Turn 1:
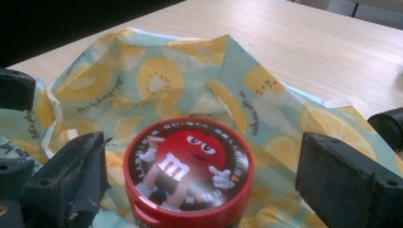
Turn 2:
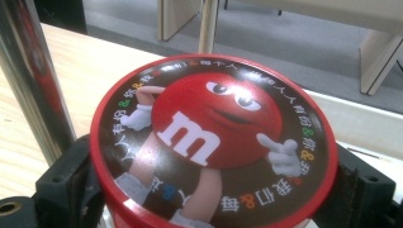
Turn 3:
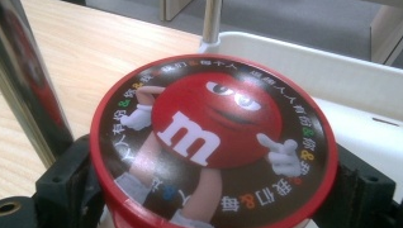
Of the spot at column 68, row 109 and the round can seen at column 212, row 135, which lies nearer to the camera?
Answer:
The round can seen at column 212, row 135.
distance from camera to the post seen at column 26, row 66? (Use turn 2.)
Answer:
64 mm.
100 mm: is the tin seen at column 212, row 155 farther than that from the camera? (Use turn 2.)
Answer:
No.
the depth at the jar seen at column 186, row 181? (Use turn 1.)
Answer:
122 mm.
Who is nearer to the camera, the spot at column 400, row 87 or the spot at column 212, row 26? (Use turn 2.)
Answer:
The spot at column 212, row 26.
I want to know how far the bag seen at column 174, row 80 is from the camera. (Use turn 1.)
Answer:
217 mm.
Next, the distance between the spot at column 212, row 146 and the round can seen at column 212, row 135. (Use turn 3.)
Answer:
3 mm.
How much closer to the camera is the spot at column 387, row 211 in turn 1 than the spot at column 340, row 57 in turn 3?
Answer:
155 mm.
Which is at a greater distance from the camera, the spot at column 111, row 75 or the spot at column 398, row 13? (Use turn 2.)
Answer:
The spot at column 398, row 13.
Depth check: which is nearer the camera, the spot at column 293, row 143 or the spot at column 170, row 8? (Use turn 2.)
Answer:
The spot at column 293, row 143.
